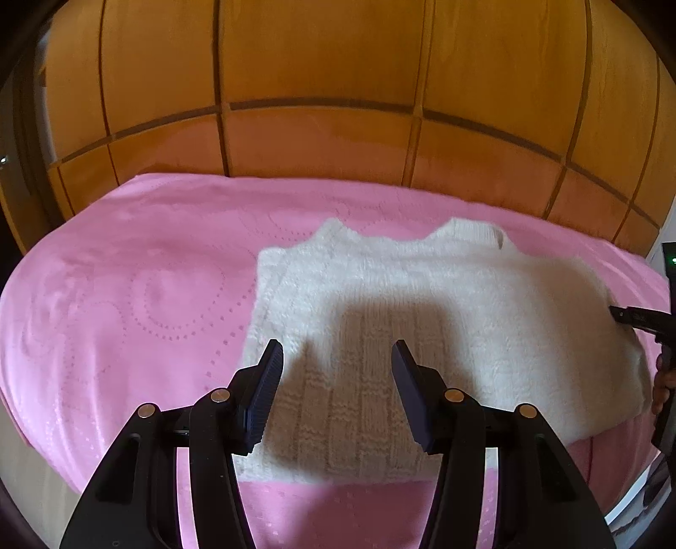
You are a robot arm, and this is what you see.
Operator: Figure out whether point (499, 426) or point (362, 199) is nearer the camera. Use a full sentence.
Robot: Of point (362, 199) and point (499, 426), the lower depth value goes to point (499, 426).
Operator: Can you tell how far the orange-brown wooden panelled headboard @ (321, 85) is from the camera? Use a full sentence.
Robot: Seen from the camera, the orange-brown wooden panelled headboard @ (321, 85) lies at a depth of 37.6 centimetres.
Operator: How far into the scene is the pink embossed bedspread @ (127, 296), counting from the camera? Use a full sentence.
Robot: The photo places the pink embossed bedspread @ (127, 296) at a depth of 22.8 centimetres.
